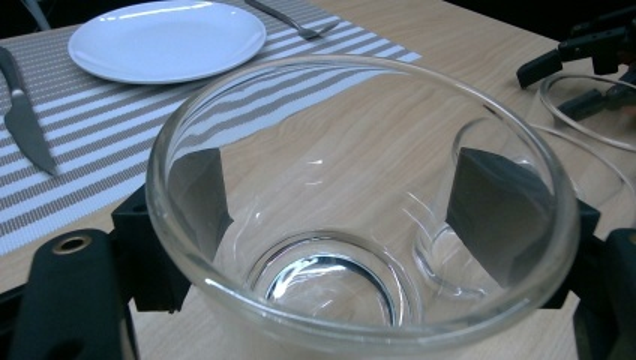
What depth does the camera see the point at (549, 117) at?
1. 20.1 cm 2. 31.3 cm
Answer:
2
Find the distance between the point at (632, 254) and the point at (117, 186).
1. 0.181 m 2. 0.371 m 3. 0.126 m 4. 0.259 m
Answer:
4
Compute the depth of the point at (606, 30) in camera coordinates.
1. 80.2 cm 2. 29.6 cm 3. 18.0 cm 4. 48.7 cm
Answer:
2
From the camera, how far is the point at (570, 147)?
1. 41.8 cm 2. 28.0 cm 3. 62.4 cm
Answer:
2
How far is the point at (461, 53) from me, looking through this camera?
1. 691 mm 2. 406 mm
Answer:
2
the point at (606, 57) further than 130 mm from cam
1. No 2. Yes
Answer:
2
